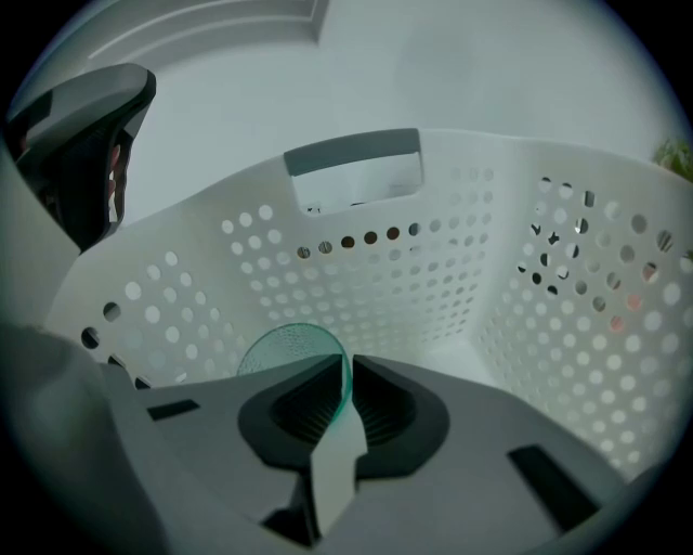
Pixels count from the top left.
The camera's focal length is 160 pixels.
Find which of the spot at pixel (422, 206) and the spot at pixel (363, 139) lies farther from the camera. Answer: the spot at pixel (422, 206)
Depth reading at the spot at pixel (367, 408)? Answer: approx. 0.083m
Find the distance between the spot at pixel (453, 136) and the camera. Answer: approx. 0.071m
